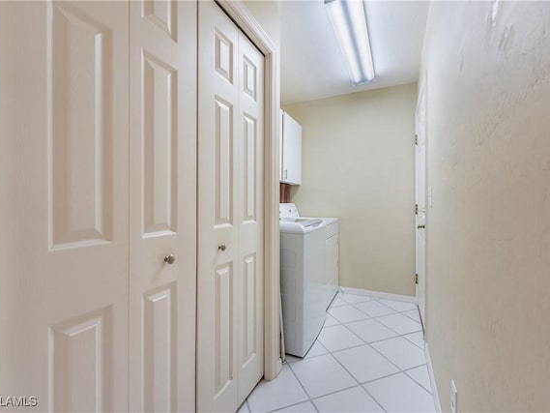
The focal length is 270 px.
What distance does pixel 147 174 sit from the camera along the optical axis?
895 mm

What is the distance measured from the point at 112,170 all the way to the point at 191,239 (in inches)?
16.0

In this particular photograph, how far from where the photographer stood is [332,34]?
2019 mm

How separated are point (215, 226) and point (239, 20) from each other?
1.02 meters

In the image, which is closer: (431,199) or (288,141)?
(431,199)

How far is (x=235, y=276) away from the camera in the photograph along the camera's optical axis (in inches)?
53.5

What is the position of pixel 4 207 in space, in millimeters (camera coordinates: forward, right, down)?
(563, -556, 2)

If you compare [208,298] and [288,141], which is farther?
[288,141]

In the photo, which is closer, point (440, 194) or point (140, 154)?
point (140, 154)

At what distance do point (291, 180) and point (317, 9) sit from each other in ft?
5.16

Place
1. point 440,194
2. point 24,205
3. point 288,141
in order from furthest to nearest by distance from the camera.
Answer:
point 288,141 > point 440,194 > point 24,205

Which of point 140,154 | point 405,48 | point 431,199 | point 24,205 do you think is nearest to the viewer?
point 24,205

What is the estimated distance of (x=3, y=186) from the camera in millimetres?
562

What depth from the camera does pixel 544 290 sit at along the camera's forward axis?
44 centimetres

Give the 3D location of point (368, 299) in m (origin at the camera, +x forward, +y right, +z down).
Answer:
(2.92, 1.03, 1.01)

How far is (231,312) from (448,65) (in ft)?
4.98

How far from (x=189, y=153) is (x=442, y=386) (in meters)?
1.54

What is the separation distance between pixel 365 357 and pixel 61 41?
7.15 feet

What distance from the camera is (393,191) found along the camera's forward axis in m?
2.88

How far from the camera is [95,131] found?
2.42 feet

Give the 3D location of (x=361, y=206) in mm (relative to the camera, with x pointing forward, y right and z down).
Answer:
(3030, 992, -2)

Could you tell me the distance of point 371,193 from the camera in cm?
298

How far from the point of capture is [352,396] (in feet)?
4.84
